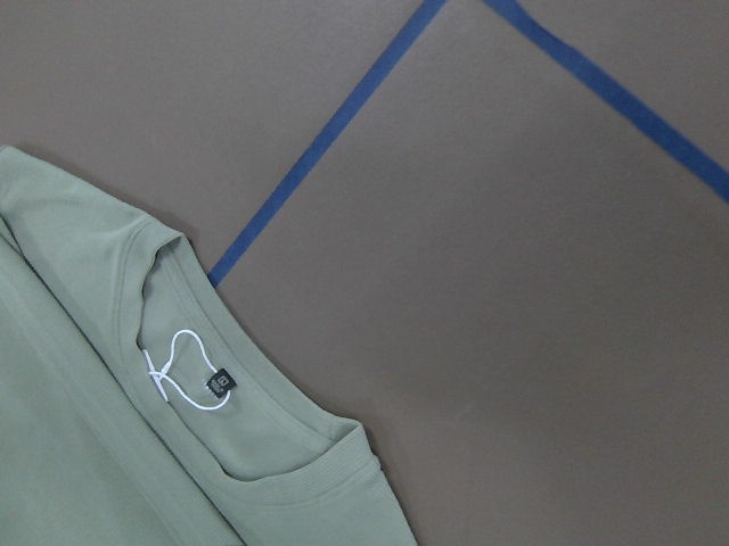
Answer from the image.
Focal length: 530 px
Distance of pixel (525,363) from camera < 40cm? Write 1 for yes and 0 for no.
1

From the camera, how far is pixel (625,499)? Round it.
Approx. 25cm

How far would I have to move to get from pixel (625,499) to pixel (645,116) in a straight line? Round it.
Approx. 18cm

